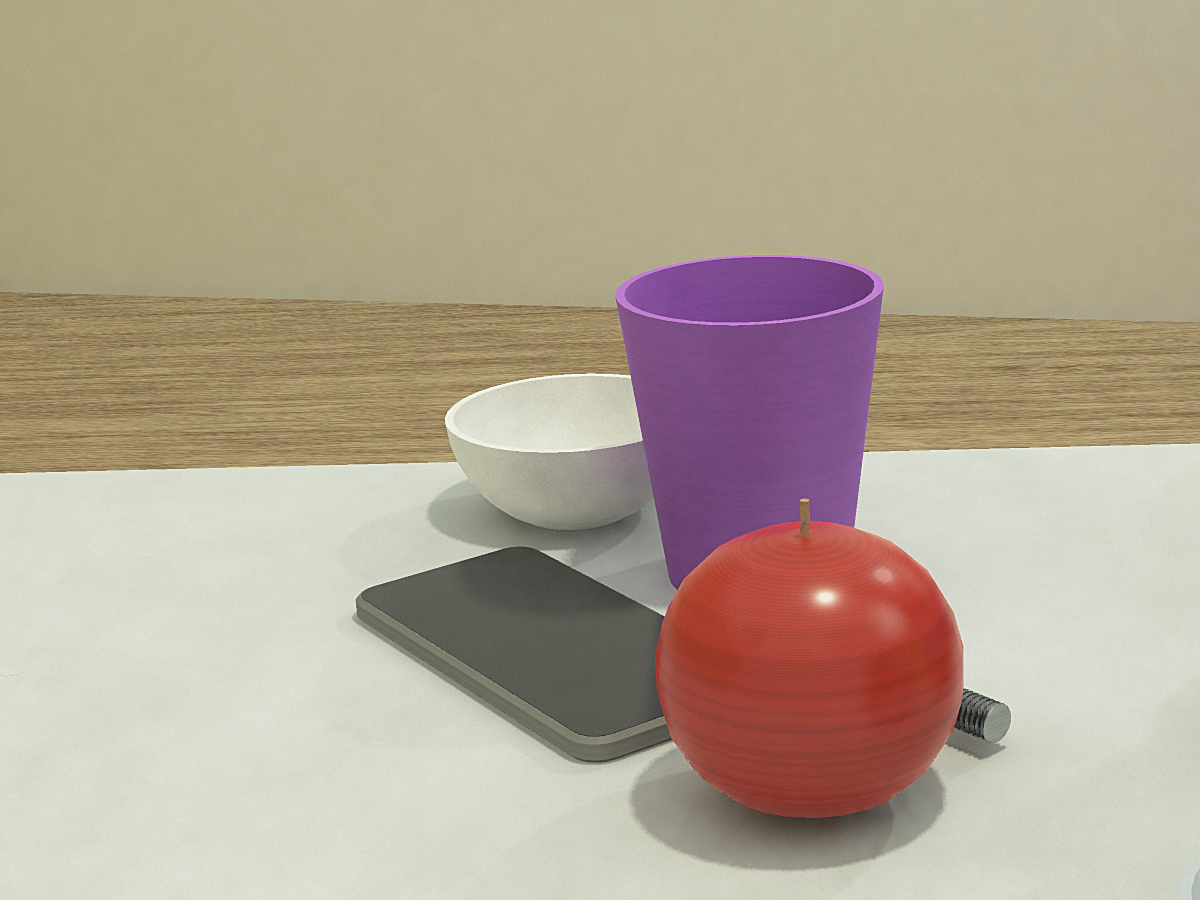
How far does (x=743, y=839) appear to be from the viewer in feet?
1.952

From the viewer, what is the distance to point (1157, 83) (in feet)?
10.651

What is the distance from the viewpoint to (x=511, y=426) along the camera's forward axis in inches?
33.84

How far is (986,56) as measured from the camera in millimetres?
3303

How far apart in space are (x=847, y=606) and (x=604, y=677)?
12.7cm

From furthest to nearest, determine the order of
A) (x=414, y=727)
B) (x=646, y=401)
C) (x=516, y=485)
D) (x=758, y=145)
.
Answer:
(x=758, y=145) → (x=516, y=485) → (x=646, y=401) → (x=414, y=727)

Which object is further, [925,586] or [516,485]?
[516,485]

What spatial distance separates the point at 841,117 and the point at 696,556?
272.7 cm

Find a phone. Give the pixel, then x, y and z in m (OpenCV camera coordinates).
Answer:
[534, 646], at (-0.020, 0.061, 0.701)

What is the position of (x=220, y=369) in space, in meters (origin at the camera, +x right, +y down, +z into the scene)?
(-0.574, -0.122, 3.390)

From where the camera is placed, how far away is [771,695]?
565 millimetres

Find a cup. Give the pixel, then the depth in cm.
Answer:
(750, 392), 70.6 cm

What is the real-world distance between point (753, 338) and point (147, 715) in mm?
220

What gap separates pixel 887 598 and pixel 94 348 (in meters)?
3.098

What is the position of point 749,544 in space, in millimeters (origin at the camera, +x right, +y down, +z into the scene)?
(40, 25, 593)

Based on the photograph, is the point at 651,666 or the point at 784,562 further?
the point at 651,666

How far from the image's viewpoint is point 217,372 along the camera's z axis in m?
3.376

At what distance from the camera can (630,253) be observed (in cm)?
356.3

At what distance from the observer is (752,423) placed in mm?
711
